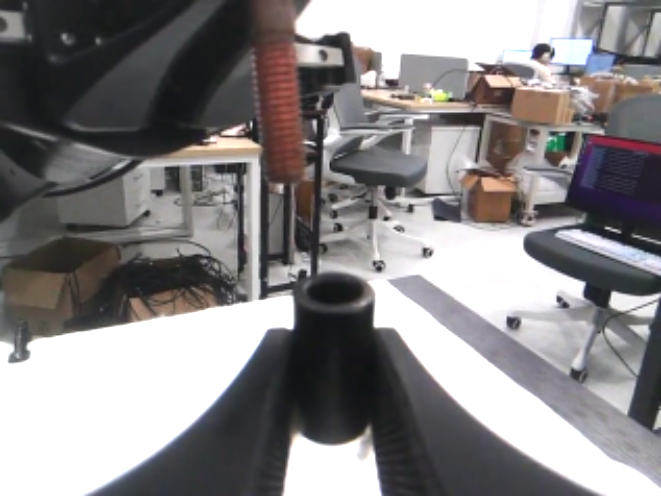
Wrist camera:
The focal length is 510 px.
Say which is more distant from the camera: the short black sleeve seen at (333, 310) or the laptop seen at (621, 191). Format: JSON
{"estimate": "laptop"}
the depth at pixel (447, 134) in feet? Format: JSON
{"estimate_ft": 12.1}
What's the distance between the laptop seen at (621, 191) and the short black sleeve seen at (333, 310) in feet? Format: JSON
{"estimate_ft": 7.1}
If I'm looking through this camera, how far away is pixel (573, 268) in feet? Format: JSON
{"estimate_ft": 5.9}
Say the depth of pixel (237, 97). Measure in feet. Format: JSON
{"estimate_ft": 0.5}
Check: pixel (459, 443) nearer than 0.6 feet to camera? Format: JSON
{"estimate": true}
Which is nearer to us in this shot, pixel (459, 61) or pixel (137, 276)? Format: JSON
{"estimate": "pixel (137, 276)"}
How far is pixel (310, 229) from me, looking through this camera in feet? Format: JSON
{"estimate_ft": 8.8}
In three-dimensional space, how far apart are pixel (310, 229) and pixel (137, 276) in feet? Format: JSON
{"estimate_ft": 3.1}
